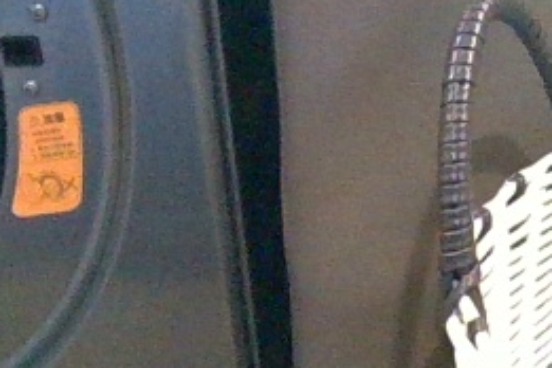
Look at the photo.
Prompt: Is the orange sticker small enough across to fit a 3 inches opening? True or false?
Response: True.

